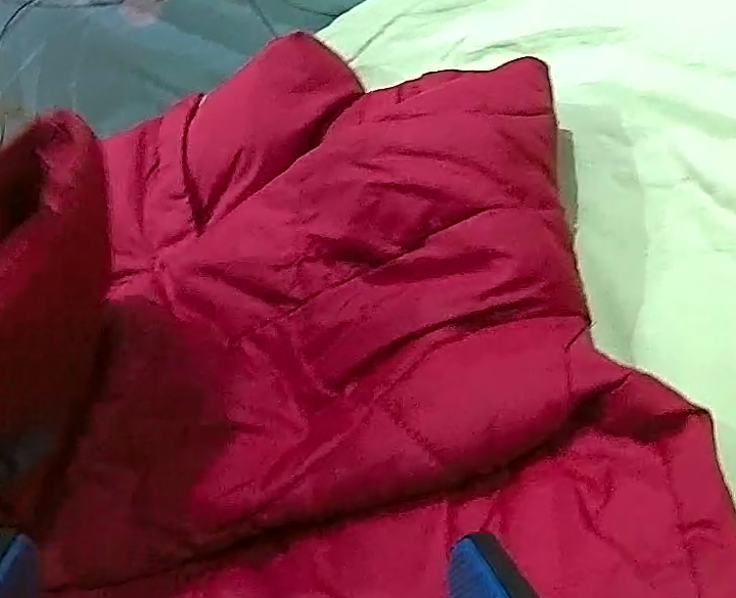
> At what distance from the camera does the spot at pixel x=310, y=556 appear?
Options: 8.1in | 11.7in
8.1in
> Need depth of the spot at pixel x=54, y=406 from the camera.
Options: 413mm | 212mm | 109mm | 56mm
212mm
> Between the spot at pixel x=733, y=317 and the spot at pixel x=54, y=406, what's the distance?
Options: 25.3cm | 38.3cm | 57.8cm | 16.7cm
25.3cm
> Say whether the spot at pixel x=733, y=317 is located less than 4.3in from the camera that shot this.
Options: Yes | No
No
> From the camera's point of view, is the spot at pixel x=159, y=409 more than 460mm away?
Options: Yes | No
No
